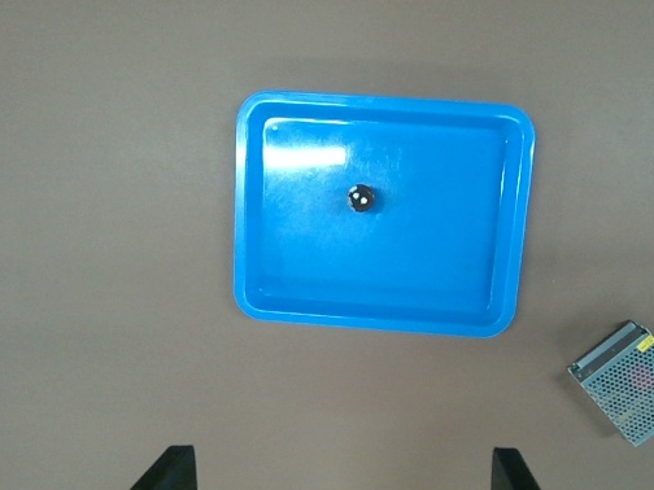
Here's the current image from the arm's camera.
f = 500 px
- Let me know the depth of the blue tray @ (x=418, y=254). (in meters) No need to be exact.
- Roughly 0.61 m.
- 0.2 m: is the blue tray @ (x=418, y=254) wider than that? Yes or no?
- yes
